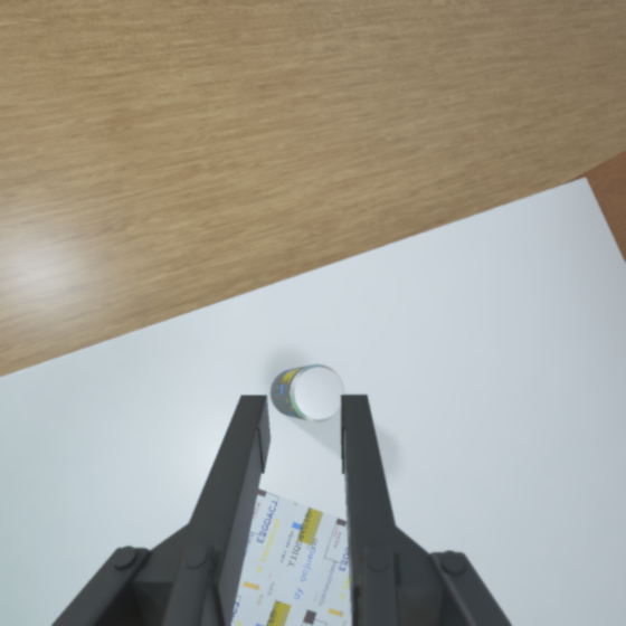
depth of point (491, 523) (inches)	25
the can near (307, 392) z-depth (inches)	18
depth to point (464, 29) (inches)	81
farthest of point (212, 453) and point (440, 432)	point (440, 432)
